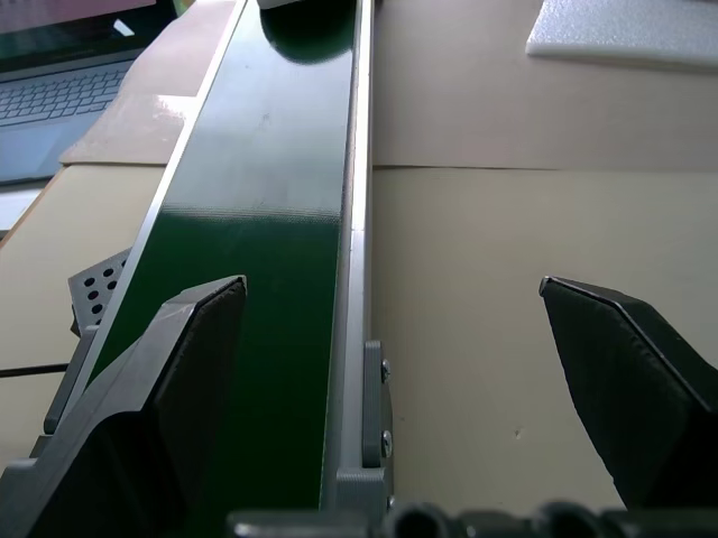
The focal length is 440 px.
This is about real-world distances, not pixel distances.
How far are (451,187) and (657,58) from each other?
19.5cm

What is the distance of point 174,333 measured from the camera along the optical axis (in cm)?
7.1

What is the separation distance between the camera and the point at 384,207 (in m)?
0.264

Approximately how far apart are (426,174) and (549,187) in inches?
2.87

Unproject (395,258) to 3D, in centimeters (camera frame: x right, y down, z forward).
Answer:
(2.0, -0.7, 23.9)

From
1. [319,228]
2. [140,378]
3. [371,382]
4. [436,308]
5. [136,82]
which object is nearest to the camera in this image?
[140,378]

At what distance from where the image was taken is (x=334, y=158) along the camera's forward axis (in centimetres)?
19.1

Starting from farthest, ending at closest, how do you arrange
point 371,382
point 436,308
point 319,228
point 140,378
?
point 436,308 > point 319,228 > point 371,382 > point 140,378

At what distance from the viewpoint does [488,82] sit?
0.333 meters

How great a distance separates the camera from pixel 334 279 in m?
0.153

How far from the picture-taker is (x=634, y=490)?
0.070 m

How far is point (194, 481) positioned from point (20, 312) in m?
0.179

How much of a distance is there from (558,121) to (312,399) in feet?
0.857

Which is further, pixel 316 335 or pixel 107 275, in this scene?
pixel 107 275

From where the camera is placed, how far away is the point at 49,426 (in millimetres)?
132

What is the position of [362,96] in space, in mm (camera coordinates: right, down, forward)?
(2, -87, 220)

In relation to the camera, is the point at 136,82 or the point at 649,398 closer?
the point at 649,398

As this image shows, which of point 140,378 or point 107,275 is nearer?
point 140,378

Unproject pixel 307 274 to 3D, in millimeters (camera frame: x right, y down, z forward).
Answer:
(-18, 1, 155)

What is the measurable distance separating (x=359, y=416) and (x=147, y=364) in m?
0.070

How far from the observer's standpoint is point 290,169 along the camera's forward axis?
0.189 metres

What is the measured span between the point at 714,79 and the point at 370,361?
33.5 cm

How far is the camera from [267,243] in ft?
0.541
